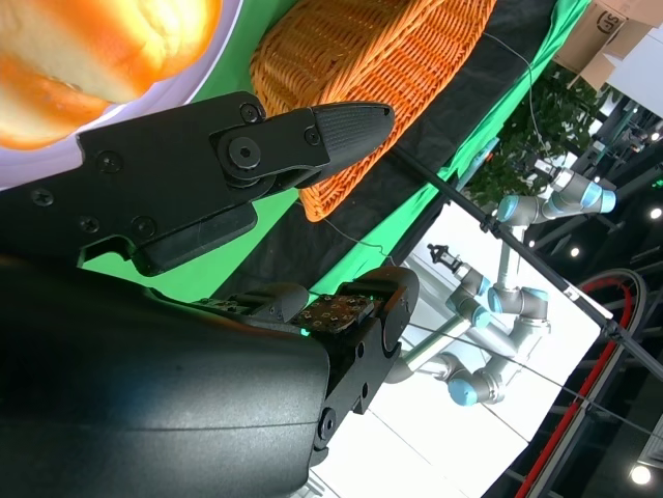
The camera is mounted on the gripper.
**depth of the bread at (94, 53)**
11.7cm

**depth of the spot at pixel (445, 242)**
184.6cm

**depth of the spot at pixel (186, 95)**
23.1cm

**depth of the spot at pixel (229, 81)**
28.4cm

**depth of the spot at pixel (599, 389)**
325.6cm

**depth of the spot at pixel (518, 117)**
409.8cm

